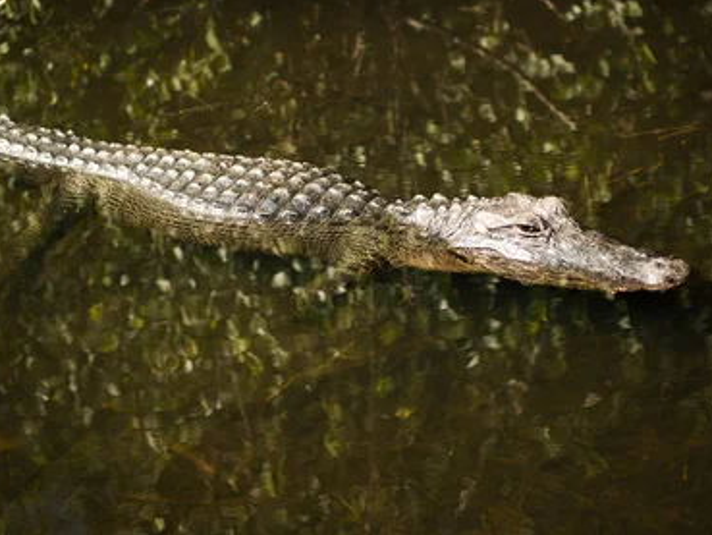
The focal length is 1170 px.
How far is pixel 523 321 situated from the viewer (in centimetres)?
433

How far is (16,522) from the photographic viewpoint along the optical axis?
3.51 metres

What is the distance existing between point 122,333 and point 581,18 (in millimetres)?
3603

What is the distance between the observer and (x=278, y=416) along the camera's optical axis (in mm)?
3895

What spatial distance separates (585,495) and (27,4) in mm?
4988

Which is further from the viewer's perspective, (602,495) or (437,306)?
(437,306)

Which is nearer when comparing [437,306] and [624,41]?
[437,306]

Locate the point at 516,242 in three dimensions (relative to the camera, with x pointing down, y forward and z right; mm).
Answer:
(-98, 4550, 618)

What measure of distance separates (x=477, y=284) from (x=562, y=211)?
1.44 feet

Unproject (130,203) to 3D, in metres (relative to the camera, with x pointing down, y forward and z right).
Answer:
(-0.27, 4.96, -0.96)

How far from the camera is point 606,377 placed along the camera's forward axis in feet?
13.1

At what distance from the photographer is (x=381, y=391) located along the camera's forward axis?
3988 mm

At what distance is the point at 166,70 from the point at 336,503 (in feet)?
10.9

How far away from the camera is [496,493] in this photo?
3.55 m

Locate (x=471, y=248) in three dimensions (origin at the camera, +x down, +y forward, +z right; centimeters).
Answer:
(-8, 462, 45)

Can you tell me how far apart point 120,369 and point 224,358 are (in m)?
0.37

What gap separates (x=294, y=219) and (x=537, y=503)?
1.71 meters

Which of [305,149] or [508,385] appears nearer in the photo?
[508,385]

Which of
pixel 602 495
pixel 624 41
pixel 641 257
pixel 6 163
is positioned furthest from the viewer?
pixel 624 41

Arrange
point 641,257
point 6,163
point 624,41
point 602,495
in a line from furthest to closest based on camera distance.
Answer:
point 624,41, point 6,163, point 641,257, point 602,495

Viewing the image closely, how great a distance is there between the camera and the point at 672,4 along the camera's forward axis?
676 cm

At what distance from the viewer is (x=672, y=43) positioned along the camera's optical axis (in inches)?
248

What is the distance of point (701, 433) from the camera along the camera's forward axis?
3.75 meters
